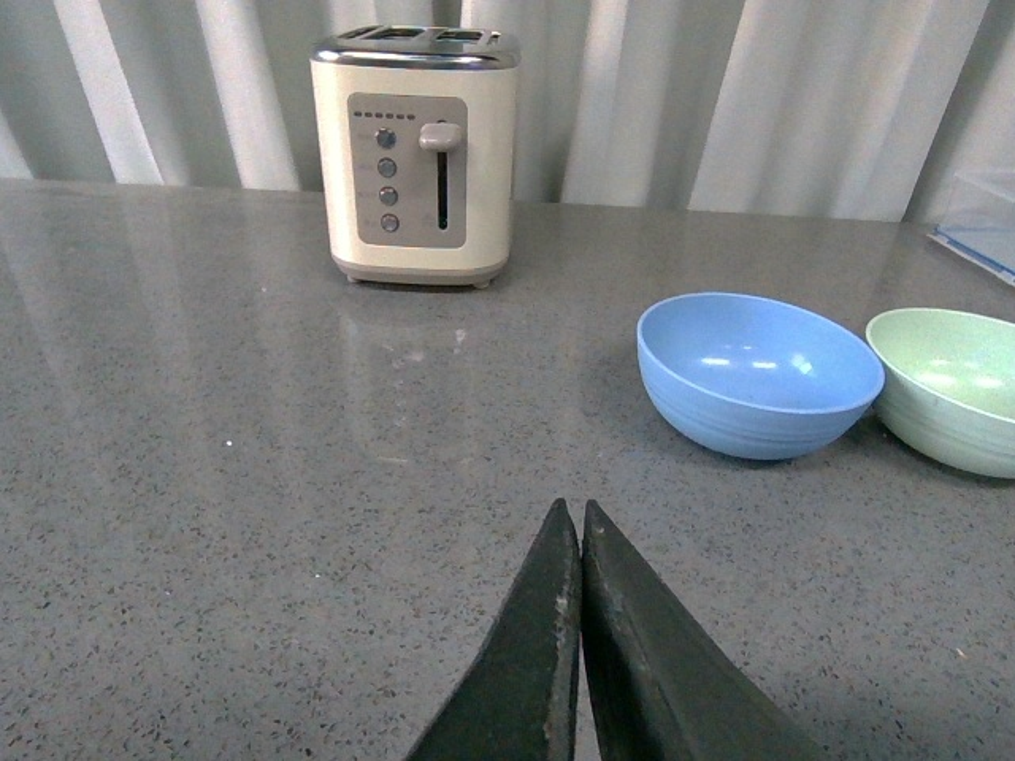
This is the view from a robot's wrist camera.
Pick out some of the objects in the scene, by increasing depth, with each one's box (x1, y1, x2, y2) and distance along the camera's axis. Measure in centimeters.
light green bowl: [866, 308, 1015, 479]; 40.1 cm
blue bowl: [638, 293, 885, 460]; 41.1 cm
cream toaster: [311, 25, 520, 287]; 44.7 cm

